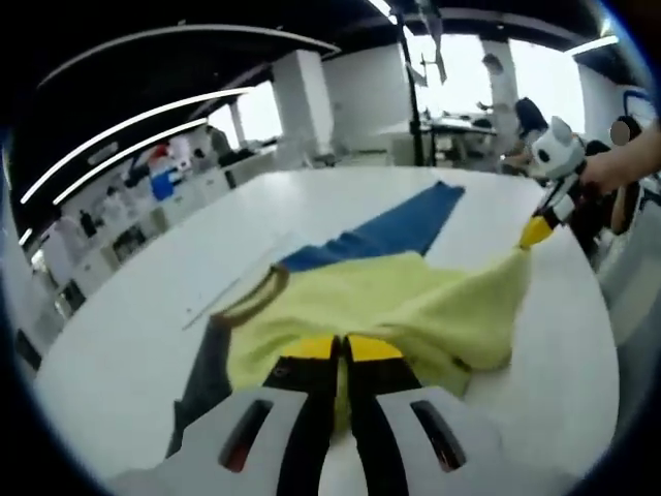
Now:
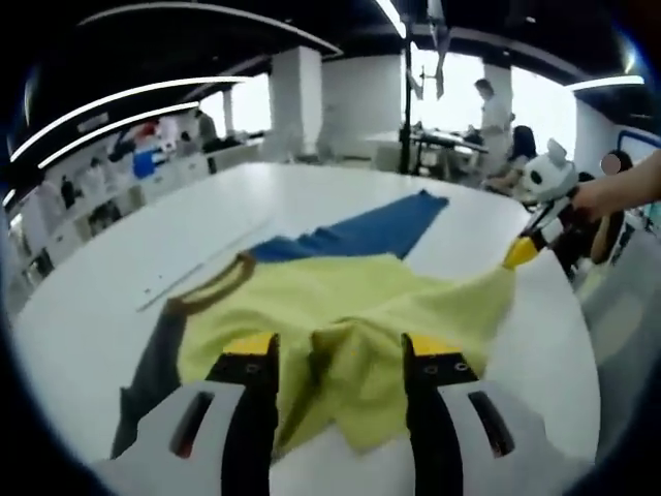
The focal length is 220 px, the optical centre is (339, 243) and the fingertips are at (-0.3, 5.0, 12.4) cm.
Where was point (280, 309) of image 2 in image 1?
[316, 314]
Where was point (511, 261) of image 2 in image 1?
[526, 242]
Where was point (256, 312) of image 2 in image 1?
[295, 319]
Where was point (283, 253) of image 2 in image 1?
[313, 261]
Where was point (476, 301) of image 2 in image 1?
[495, 287]
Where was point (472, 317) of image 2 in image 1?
[492, 304]
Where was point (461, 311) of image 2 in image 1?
[482, 299]
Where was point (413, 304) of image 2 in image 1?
[436, 298]
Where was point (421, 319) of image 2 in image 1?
[444, 312]
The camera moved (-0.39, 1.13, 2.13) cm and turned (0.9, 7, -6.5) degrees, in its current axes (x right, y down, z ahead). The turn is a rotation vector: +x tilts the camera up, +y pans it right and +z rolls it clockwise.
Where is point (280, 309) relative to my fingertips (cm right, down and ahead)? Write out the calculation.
Same point in image 1: (316, 314)
Lens distortion: small
With the camera's turn undone = (316, 314) rotated by (-0.9, -7, 6.5) degrees = (280, 315)
Parallax in y = 315 - 309 = 6 px, too small to triangulate
Estimated depth ≈ 20.8 cm
Right of the camera ≈ -5.9 cm
Down from the camera ≈ 6.6 cm
From the fingertips = (right, down, depth) - fingertips = (-5.9, 6.6, 20.8) - (-0.3, 5.0, 12.4) = (-5.6, 1.6, 8.4) cm
Would the fingertips close on that exact spot? no
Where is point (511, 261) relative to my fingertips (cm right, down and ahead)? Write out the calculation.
Same point in image 1: (526, 242)
Lens distortion: too large to triangulate
Estimated depth ≈ 22.5 cm
Right of the camera ≈ 23.0 cm
Down from the camera ≈ 2.4 cm
From the fingertips = (right, down, depth) - fingertips = (23.0, 2.4, 22.5) - (-0.3, 5.0, 12.4) = (23.3, -2.6, 10.1) cm
Would the fingertips close on that exact spot? no
